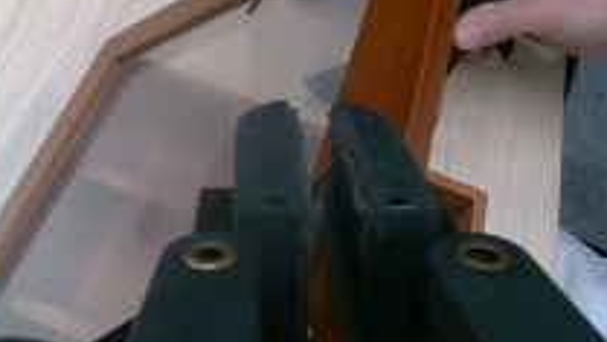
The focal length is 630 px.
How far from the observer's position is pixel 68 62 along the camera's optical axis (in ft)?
1.157

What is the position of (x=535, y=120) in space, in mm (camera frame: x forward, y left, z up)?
(426, -151, 34)

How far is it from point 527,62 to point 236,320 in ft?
1.399

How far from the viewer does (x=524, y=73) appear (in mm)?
442

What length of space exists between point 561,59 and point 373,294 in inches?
16.81

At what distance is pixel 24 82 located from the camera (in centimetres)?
33.9

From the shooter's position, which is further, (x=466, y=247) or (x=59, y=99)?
(x=59, y=99)

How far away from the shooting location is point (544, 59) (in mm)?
455

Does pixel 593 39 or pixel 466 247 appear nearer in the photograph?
pixel 466 247

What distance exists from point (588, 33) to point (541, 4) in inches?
1.37

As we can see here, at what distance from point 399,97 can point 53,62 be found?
274 mm

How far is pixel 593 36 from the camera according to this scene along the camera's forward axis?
1.182ft

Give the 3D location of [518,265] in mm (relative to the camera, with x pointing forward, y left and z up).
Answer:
(74, -24, -10)

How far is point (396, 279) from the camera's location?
8.1 centimetres

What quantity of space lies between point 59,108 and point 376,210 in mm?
299

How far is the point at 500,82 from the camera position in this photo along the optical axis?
1.419 feet

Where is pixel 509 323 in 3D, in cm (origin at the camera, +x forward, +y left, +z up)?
(6.5, -2.0, -1.5)

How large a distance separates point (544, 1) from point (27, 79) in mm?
288

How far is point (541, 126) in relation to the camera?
1.393ft

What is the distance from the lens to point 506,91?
43.0 centimetres
